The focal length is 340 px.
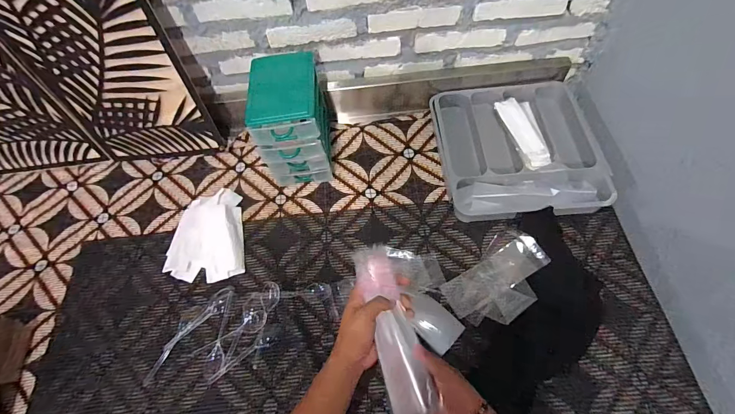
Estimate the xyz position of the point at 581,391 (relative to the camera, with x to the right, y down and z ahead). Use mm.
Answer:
(355, 305, 564)

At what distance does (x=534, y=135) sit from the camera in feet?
2.483

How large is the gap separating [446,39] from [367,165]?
0.333 meters

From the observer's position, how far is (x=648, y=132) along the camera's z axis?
679 millimetres

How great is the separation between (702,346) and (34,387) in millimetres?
1226

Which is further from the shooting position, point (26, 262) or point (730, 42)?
point (26, 262)

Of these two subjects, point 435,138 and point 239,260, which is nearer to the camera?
point 239,260

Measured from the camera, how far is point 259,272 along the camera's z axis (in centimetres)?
70.3

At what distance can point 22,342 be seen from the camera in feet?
2.061

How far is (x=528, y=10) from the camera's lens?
71.1cm

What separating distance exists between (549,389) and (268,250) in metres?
0.580

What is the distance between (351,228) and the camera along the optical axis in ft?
2.441

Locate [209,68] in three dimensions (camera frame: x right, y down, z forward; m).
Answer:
(-0.361, -0.316, 0.776)

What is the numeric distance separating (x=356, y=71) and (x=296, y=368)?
2.189 feet

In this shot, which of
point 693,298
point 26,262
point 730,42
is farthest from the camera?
point 26,262

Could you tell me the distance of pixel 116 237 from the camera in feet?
2.511

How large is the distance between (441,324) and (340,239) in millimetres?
265

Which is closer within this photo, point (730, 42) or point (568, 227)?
point (730, 42)

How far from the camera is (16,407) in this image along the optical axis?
600mm

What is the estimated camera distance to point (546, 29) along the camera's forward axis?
753 millimetres

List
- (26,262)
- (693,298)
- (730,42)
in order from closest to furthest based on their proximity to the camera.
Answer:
(730,42)
(693,298)
(26,262)

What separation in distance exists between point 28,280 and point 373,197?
749mm

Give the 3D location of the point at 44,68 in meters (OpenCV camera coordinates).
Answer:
(-0.640, -0.273, 0.674)
